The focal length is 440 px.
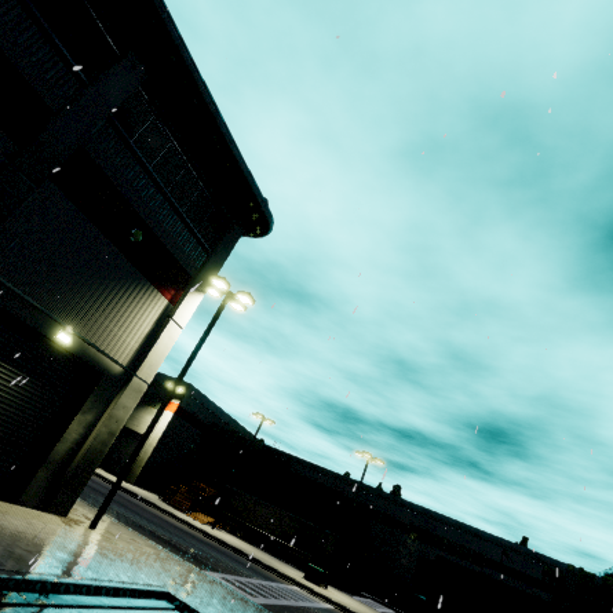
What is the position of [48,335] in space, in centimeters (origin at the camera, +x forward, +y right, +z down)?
(1382, -787, 83)

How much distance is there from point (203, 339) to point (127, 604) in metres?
9.60

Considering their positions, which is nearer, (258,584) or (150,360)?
(150,360)

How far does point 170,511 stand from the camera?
36.0 m

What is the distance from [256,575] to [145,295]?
18850 millimetres

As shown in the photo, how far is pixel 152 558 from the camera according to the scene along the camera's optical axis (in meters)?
15.8

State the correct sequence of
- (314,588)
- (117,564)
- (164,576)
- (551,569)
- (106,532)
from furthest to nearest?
(551,569), (314,588), (106,532), (164,576), (117,564)

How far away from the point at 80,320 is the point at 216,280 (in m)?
5.64

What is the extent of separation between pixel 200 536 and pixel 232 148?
27212 millimetres

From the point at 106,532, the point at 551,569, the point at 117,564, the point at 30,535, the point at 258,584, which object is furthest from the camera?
the point at 551,569

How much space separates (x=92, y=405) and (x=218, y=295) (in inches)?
267

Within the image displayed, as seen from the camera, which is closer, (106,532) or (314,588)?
(106,532)

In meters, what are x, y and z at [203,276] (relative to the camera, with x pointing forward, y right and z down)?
(19.01, -4.43, -1.37)

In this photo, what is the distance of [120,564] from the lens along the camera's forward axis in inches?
514

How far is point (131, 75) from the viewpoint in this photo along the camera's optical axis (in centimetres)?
1396

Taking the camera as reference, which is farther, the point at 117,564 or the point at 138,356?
the point at 138,356

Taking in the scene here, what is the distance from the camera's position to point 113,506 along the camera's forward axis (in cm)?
2645

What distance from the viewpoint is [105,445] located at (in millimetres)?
16411

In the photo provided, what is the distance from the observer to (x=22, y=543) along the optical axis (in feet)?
35.1

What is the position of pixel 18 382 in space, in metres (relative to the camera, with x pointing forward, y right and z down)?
(13.70, -8.63, 2.21)

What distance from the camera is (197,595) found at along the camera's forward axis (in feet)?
44.9

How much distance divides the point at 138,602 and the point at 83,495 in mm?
16238

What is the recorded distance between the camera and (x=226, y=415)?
56607 millimetres
